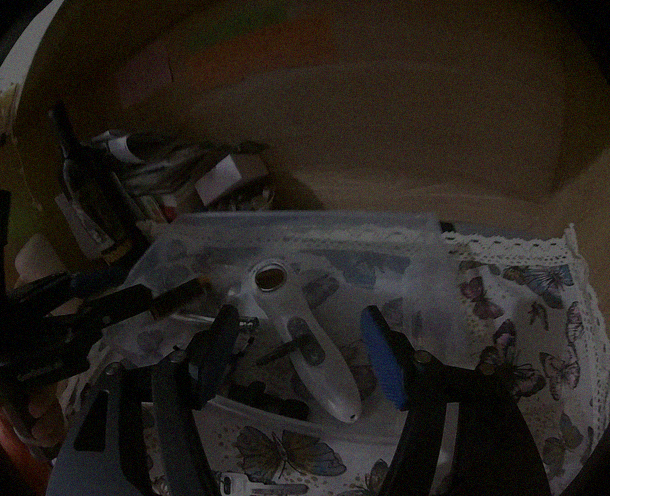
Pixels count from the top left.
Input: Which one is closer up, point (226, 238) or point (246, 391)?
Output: point (246, 391)
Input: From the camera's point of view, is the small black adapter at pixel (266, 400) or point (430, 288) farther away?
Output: point (430, 288)
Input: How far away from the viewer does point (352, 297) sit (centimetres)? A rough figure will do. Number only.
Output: 21
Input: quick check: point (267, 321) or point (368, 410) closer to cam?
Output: point (368, 410)
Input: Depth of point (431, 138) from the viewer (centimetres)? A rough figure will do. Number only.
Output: 22
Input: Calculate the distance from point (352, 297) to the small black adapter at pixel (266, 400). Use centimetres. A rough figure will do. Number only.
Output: 12
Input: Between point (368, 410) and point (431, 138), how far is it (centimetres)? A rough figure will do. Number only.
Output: 28
